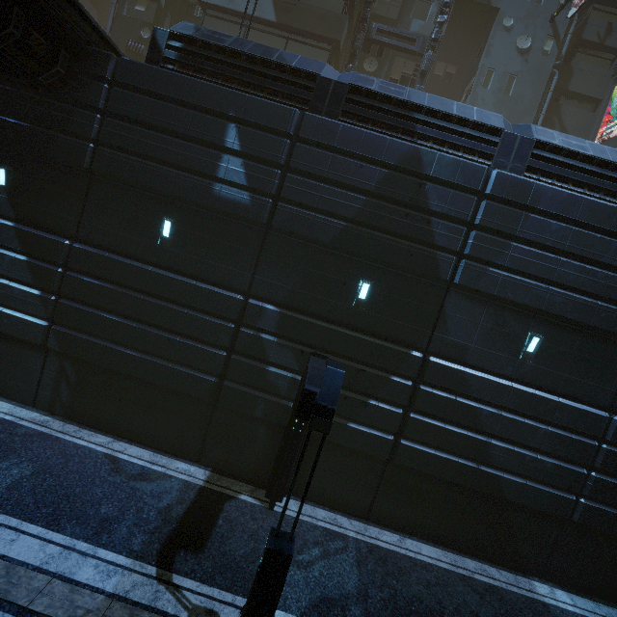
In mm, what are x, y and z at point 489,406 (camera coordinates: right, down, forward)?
(5731, 3102, 9781)

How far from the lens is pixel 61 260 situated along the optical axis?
33.0ft

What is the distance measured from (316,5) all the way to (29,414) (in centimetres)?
2526

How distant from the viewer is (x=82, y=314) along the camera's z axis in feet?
33.2

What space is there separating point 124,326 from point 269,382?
5.07 meters

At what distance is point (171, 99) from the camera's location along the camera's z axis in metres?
9.59

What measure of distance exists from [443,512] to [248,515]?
6364 millimetres

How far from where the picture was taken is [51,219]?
33.4ft

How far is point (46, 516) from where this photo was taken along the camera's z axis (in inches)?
282

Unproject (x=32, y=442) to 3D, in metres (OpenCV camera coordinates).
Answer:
(-8.23, 3.98, 9.19)

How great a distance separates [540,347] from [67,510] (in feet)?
45.2

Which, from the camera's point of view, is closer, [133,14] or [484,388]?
[484,388]

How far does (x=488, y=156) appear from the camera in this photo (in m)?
9.74

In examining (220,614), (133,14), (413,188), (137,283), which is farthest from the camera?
(133,14)

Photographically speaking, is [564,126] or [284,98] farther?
[564,126]

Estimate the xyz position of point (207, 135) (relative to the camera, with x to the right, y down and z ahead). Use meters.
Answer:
(-3.12, -5.36, 9.55)

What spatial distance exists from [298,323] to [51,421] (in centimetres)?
890

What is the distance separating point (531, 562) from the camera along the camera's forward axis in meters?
10.1

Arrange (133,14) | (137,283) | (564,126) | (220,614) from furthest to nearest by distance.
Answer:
(564,126)
(133,14)
(137,283)
(220,614)

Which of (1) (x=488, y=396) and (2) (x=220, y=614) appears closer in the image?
(2) (x=220, y=614)

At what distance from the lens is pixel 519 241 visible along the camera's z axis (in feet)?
31.1

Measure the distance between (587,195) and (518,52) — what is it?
18.3 m

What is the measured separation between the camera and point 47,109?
973cm
